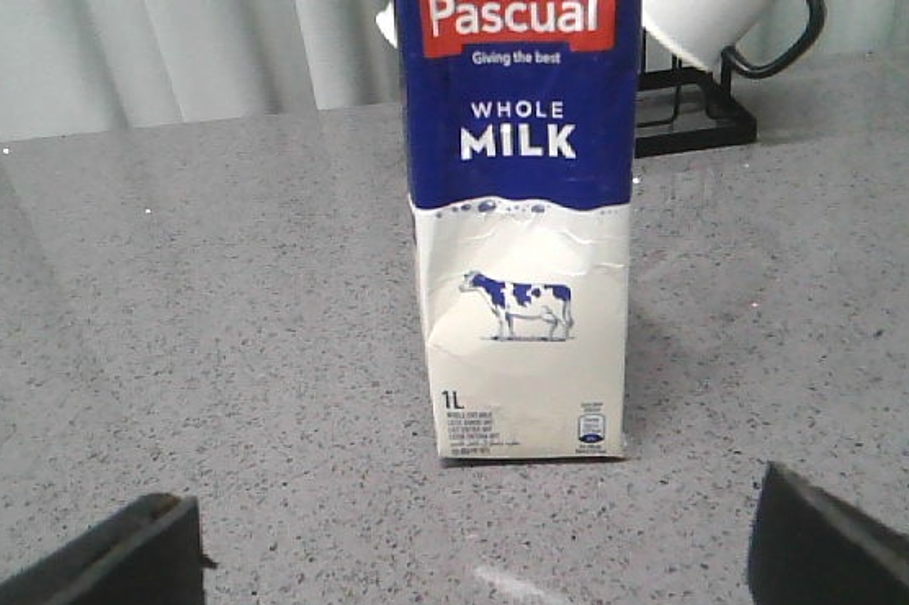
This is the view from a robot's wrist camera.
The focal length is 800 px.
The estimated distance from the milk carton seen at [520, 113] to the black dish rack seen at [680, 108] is 0.399 metres.
